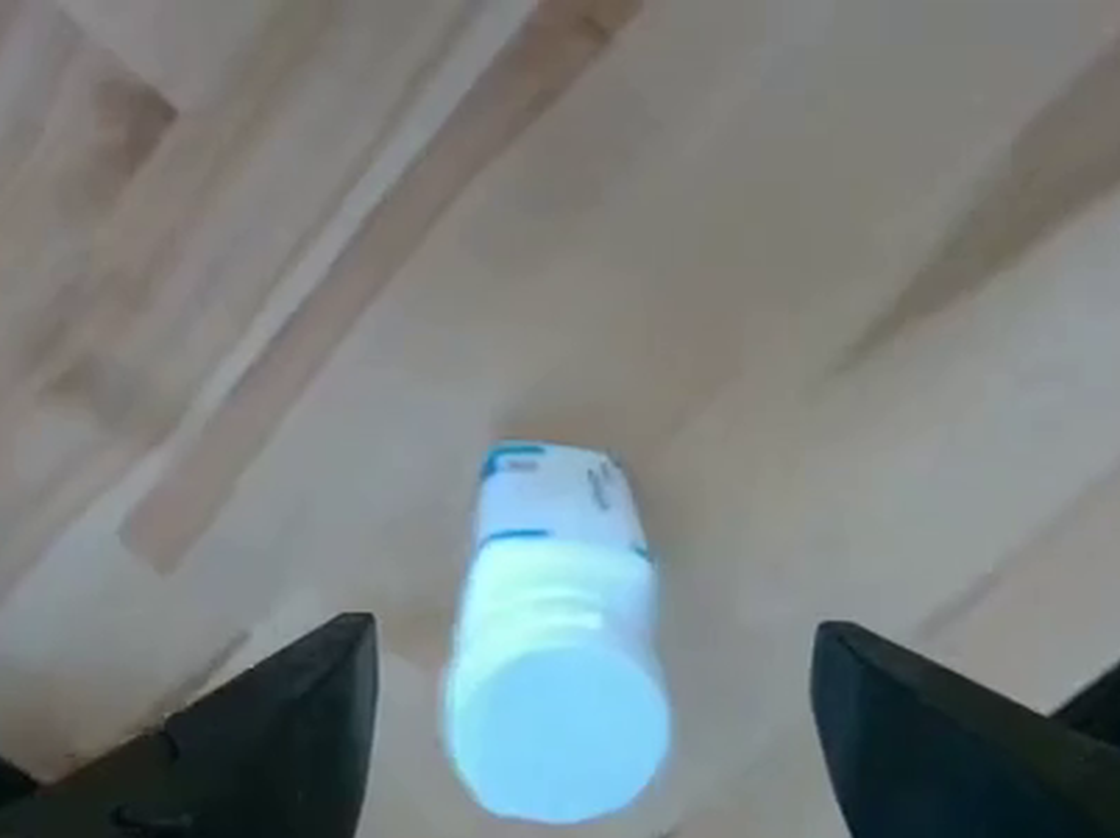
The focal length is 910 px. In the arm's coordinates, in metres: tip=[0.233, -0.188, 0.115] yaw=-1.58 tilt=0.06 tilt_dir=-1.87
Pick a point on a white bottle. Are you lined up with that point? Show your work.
White bottle: pixel (555, 638)
Where the gripper would land: (542, 412)
Gap right in the image ~ -0.003 m
Gap up in the image ~ -0.019 m
Image right, in the arm's axes = (cos(yaw), sin(yaw)) = (cos(-1.58), sin(-1.58)) = (-0.009, -1.000)
Image up, in the arm's axes = (-sin(yaw), cos(yaw)) = (1.000, -0.009)
Move = gap right * image right + gap up * image up = -0.003 * (-0.009, -1.000) + (-0.019) * (1.000, -0.009) = (-0.019, 0.003) m
Goal = tip + move = (0.233, -0.188) + (-0.019, 0.003) = (0.214, -0.185) m
Length of the move = sqrt((-0.019)**2 + 0.003**2) = 0.019 m
Lined up (within 0.02 m)? 0.019 < 0.02, so yes
